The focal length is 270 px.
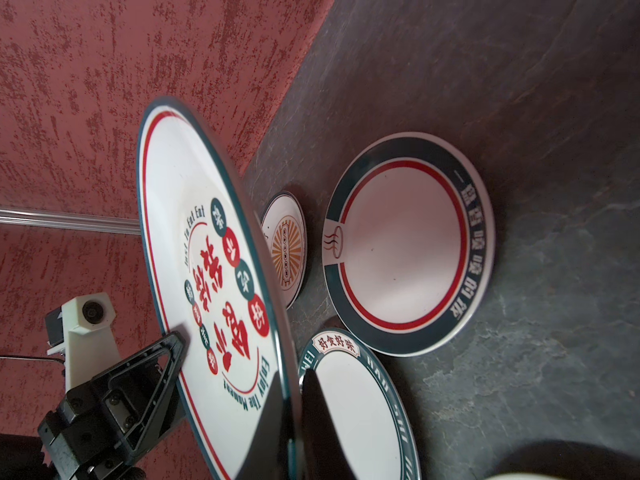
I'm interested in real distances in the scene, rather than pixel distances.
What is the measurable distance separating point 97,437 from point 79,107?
1.744 feet

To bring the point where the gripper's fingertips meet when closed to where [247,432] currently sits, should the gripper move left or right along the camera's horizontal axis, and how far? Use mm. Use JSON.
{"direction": "left", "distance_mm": 27}

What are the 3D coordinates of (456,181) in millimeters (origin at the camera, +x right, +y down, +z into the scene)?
(98, -40, 208)

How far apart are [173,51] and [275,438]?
0.530 m

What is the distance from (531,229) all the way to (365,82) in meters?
0.226

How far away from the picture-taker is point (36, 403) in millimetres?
561

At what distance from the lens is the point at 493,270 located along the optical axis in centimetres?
19.7

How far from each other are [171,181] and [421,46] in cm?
24.9

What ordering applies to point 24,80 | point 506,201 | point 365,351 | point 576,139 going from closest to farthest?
1. point 576,139
2. point 506,201
3. point 365,351
4. point 24,80

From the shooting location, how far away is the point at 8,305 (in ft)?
1.936

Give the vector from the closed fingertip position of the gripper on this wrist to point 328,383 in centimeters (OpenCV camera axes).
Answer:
(1.9, 10.9, 22.9)

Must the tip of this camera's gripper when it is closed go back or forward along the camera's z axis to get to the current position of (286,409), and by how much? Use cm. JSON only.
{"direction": "back", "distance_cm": 1.9}

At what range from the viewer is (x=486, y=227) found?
183mm

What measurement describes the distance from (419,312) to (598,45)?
7.19 inches

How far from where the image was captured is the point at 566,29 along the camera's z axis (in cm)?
17.4

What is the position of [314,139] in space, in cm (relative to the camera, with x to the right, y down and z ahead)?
(-1.1, -14.1, 39.8)

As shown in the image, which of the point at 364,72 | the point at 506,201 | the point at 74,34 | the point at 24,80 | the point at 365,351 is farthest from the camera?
the point at 24,80

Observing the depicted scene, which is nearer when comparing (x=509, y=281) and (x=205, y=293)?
(x=205, y=293)

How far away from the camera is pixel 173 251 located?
18.9 cm

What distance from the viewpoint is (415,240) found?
24.2cm

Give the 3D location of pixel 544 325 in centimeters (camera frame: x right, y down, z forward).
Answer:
(12.9, 4.6, 17.4)

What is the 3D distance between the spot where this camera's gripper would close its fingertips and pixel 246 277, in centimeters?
4.6

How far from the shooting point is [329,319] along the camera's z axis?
13.34 inches

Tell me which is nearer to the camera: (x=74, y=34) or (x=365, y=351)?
(x=365, y=351)

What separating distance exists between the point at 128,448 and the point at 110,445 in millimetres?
17

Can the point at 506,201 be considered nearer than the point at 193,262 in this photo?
No

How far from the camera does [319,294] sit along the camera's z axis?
0.358 meters
